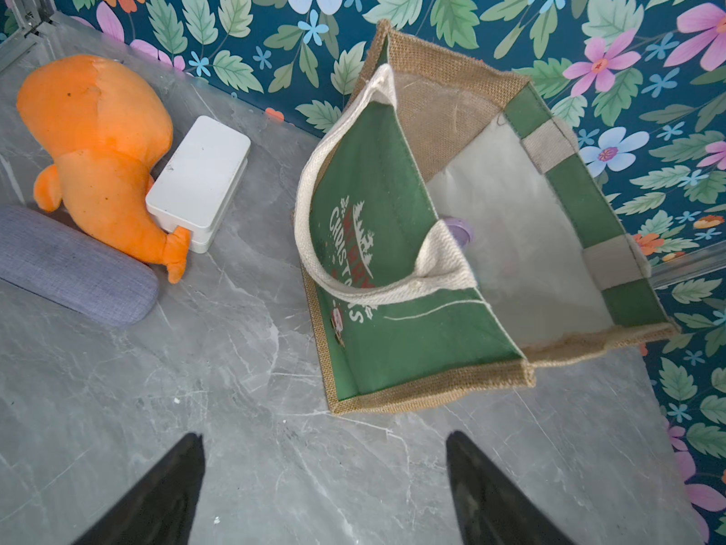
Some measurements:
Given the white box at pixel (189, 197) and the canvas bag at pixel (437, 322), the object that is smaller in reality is the white box.
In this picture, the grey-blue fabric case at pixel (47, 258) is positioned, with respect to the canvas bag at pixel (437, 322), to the left.
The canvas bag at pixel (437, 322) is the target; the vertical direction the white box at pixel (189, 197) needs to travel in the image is down.
